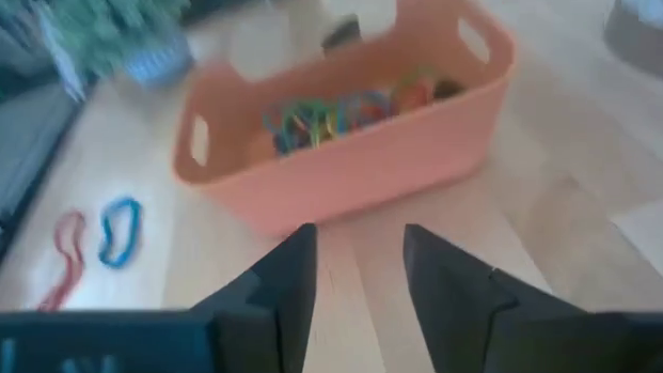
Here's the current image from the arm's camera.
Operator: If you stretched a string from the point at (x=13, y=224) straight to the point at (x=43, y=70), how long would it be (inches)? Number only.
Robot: 15.3
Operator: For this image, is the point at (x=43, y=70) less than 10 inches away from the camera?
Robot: No
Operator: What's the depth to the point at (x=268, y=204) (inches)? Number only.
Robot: 8.4
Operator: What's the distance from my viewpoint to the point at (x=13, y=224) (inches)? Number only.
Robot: 14.0
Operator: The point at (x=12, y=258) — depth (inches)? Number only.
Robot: 12.8
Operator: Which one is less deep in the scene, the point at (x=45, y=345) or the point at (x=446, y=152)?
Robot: point at (x=45, y=345)
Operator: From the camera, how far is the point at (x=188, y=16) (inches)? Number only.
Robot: 22.7
